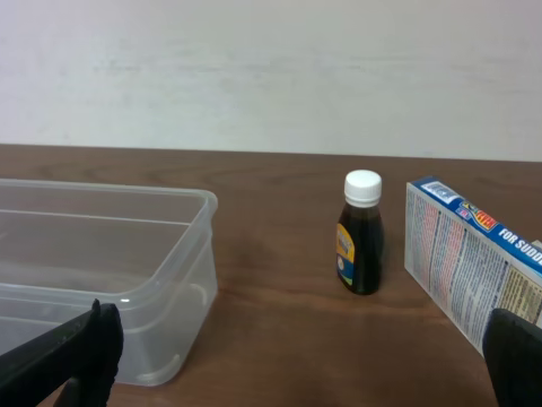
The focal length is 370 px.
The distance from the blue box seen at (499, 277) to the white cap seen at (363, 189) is 11.3 cm.
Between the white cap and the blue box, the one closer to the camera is the blue box.
